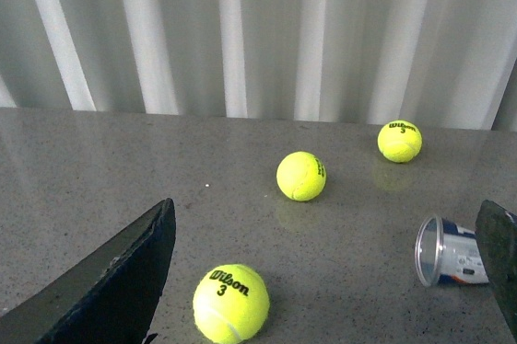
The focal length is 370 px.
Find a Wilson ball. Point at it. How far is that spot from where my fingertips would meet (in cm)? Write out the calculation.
Where the fingertips would meet: pixel (320, 215), depth ≈ 10.2 cm
Wilson ball: pixel (230, 298), depth ≈ 31.1 cm
Forward = object depth − fingertip depth = 31.1 − 10.2 = 20.9 cm
Right of the fingertips ≈ -5.8 cm
Down from the fingertips ≈ 11.5 cm
Distance = √(forward² + right² + down²) = √(20.9² + (-5.8)² + 11.5²) = 24.5 cm
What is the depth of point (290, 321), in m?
0.358
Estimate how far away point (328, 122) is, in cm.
71.0
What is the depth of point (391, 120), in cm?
70.1
